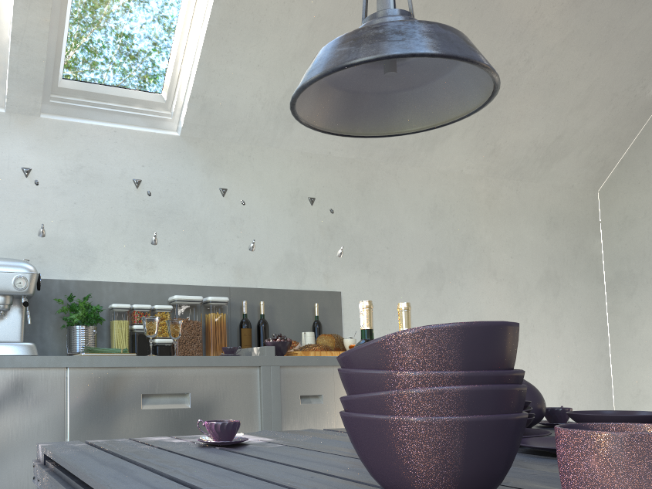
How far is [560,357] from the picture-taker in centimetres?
523

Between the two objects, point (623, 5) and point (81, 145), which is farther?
point (623, 5)

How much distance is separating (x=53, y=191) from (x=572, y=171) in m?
3.84

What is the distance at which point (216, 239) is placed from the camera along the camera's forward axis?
156 inches

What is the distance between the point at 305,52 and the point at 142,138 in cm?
105

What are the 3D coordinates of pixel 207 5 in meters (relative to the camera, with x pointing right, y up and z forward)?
(-0.62, 1.26, 3.66)

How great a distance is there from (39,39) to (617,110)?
397cm

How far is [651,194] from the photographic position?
5.37 meters

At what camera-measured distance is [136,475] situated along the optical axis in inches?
39.4

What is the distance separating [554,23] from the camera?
180 inches

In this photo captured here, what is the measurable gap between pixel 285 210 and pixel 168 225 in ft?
2.54

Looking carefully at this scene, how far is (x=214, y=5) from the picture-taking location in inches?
142

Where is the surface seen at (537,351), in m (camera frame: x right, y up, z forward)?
(1.51, -0.79, 5.12)

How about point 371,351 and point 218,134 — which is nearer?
point 371,351

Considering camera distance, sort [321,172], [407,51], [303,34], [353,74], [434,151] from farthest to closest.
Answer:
1. [434,151]
2. [321,172]
3. [303,34]
4. [353,74]
5. [407,51]

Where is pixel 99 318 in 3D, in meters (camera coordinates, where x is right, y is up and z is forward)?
(-1.16, -0.37, 3.32)

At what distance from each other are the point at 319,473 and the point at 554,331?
4.54 metres

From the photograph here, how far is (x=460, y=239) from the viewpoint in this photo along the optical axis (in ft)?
16.2

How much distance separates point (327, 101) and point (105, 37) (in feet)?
8.05

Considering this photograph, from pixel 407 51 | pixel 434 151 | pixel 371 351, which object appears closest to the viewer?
pixel 371 351

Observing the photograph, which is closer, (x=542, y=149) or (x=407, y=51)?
(x=407, y=51)

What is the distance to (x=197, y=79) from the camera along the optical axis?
12.5 feet

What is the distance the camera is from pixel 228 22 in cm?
370
